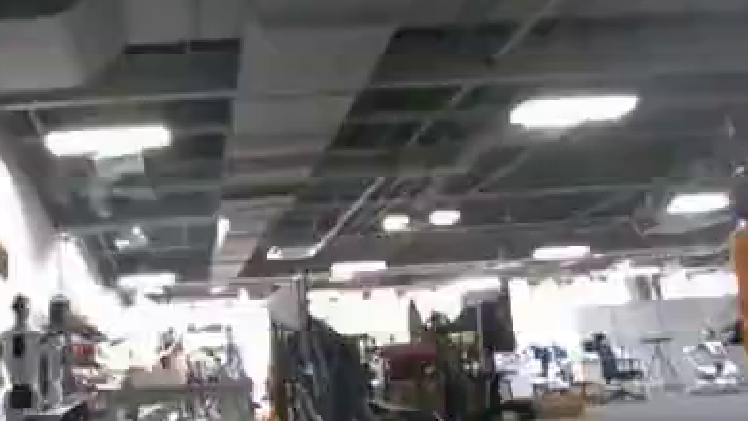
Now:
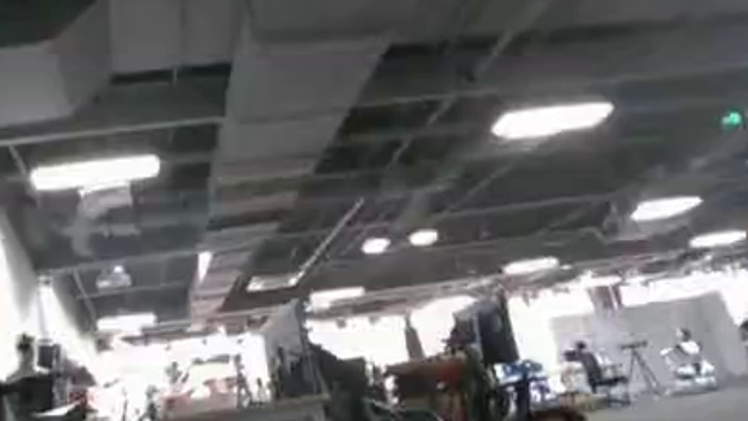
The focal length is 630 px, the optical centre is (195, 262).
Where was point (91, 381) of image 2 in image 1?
[101, 337]
